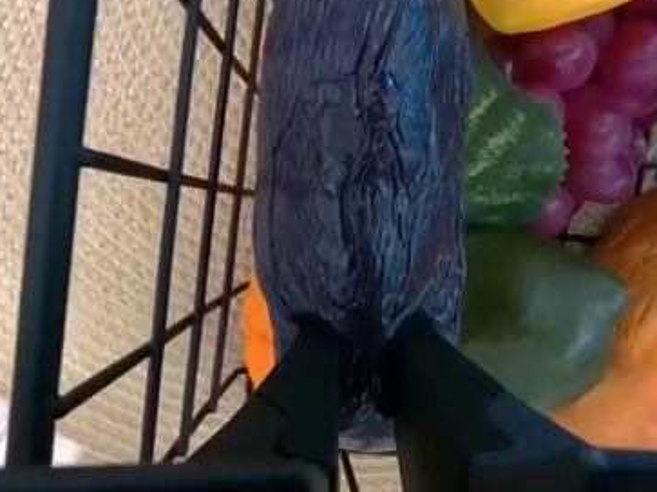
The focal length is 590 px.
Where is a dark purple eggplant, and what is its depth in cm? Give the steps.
Location: (364, 78)
Edge pixels: (257, 179), (458, 184)
Size in pixels = √((458 − 257)² + (184 − 179)²) = 201 px
Physical size ≈ 3.5 cm
Depth = focal length × physical size / size in pixels = 590 × 3.5 / 201 = 10.3 cm
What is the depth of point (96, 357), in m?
0.19
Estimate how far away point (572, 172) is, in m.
0.16
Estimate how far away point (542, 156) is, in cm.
14.4
